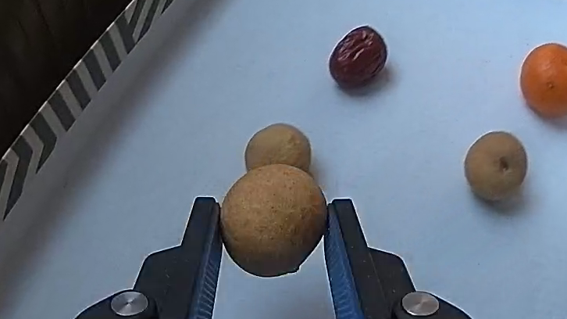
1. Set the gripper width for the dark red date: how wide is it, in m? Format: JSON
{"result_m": 0.027}
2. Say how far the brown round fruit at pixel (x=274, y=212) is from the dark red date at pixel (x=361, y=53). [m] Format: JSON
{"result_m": 0.101}
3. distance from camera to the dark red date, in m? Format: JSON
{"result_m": 0.191}
